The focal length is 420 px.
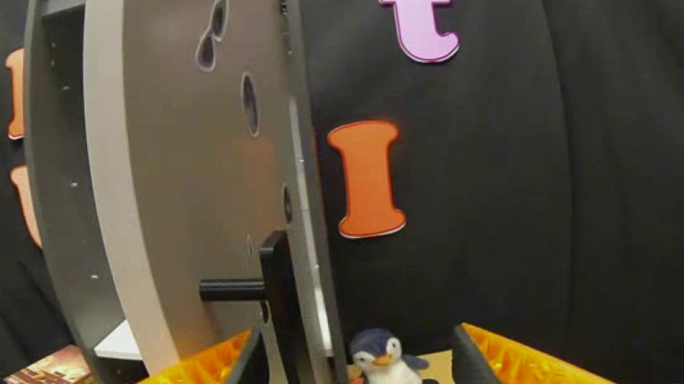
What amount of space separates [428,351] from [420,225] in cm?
40.5

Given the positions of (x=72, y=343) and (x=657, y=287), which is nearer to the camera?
(x=657, y=287)

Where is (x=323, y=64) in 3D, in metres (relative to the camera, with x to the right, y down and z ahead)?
(-0.045, -0.339, 0.934)

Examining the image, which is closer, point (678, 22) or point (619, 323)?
point (678, 22)

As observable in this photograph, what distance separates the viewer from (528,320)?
39.76 inches

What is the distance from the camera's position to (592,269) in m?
0.933

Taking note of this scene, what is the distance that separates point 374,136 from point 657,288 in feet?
2.590

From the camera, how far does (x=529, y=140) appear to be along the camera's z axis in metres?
0.952

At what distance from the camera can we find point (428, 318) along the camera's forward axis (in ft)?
3.360

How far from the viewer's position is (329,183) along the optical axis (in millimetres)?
973

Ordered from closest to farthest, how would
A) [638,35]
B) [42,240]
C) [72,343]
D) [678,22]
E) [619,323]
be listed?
[42,240] → [678,22] → [638,35] → [619,323] → [72,343]

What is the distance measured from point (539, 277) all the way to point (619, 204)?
303 millimetres

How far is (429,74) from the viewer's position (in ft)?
3.078

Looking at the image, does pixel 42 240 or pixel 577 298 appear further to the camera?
pixel 577 298

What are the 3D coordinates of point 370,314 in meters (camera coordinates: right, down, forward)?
(0.071, 0.358, 1.026)

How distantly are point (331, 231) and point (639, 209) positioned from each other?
728mm

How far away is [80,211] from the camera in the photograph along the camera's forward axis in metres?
0.541

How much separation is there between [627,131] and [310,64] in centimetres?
76.1

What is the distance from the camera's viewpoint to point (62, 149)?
50.0 centimetres

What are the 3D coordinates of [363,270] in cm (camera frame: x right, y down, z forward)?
(5.0, 22.1, 100.8)

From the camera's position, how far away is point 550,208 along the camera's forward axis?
971mm

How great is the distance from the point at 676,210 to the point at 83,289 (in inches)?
42.90

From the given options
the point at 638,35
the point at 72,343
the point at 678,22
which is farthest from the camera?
the point at 72,343
